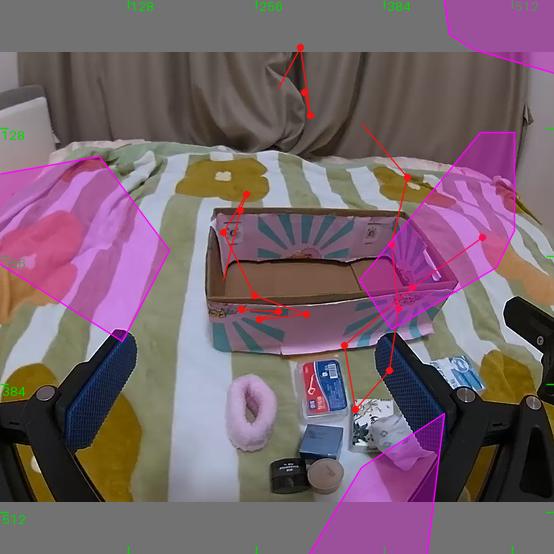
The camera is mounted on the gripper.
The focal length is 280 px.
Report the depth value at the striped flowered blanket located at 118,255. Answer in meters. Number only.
0.467
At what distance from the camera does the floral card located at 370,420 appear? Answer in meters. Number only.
0.271
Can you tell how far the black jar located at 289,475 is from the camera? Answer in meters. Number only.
0.217
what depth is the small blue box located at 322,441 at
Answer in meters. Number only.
0.244
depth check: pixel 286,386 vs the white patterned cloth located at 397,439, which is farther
pixel 286,386
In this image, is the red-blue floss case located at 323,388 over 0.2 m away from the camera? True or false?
True.
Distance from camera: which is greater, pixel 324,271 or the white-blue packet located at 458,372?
pixel 324,271
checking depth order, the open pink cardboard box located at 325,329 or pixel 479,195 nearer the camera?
open pink cardboard box located at 325,329
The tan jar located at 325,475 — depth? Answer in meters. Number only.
0.216
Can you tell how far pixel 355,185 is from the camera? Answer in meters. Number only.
0.762
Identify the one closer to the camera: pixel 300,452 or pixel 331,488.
pixel 331,488
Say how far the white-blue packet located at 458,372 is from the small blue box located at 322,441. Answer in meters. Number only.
0.197
